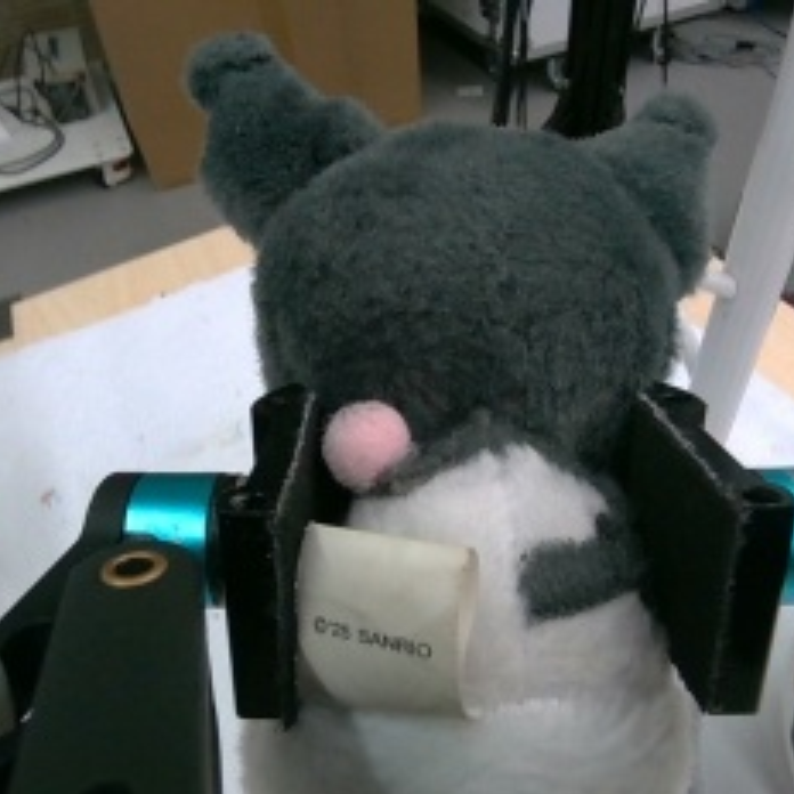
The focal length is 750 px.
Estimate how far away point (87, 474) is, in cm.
39.3
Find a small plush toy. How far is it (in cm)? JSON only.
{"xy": [477, 323], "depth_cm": 7.7}
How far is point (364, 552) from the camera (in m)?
0.07
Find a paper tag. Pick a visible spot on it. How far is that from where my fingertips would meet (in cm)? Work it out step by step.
Where the fingertips would meet: at (451, 453), depth ≈ 11.2 cm
Paper tag: at (385, 586), depth ≈ 7.1 cm
Forward = object depth - fingertip depth = 7.1 - 11.2 = -4.1 cm
Right of the fingertips ≈ -1.0 cm
Down from the fingertips ≈ 1.0 cm
Distance = √(forward² + right² + down²) = √((-4.1)² + (-1.0)² + 1.0²) = 4.3 cm
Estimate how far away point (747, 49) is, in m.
2.19
